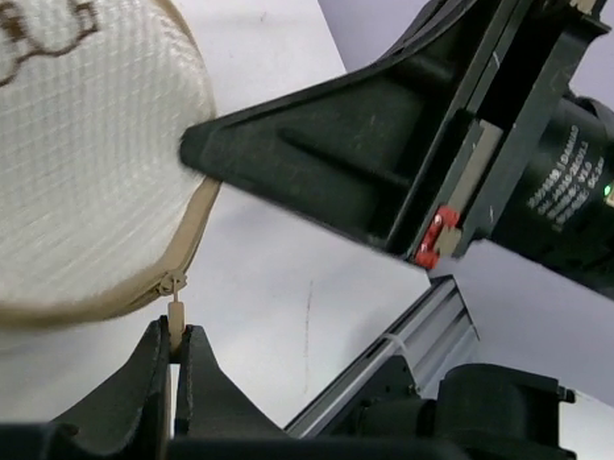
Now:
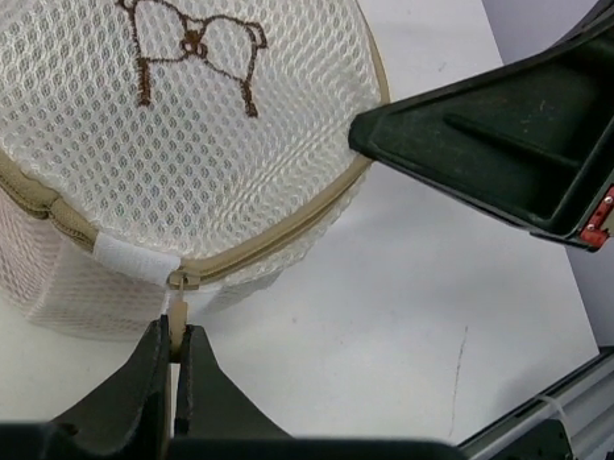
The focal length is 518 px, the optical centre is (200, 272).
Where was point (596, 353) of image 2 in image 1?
[427, 286]
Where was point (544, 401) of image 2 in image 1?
[388, 339]
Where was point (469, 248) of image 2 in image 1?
hidden
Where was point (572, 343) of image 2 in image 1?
[407, 280]
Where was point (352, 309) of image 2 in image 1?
[193, 280]
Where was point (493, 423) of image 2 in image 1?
[344, 370]
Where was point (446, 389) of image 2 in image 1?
[297, 346]
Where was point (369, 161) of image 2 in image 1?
moved
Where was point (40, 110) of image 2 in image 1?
out of view
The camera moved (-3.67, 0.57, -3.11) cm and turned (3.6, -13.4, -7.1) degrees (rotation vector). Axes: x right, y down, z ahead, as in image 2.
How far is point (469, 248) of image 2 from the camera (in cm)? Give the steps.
Match in image 1: hidden, so can't triangulate
Depth ≈ 48.0 cm
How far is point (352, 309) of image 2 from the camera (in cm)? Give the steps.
Match in image 1: (193, 280)
Lens distortion: small
Corrected for the turn = (193, 280) rotated by (-3.6, 13.4, 7.1) degrees = (313, 320)
Disparity in x = 313 − 352 = -39 px
Pixels from centre = 313 − 200 = 113 px
Depth = (focal length × move right − pixels from centre × move ahead) / disparity = (518 × (-3.67) − 113 × (-3.11)) / (-39) = (-1901.06 − (-351.43)) / (-39) = -1549.63 / (-39) = 39.7 cm
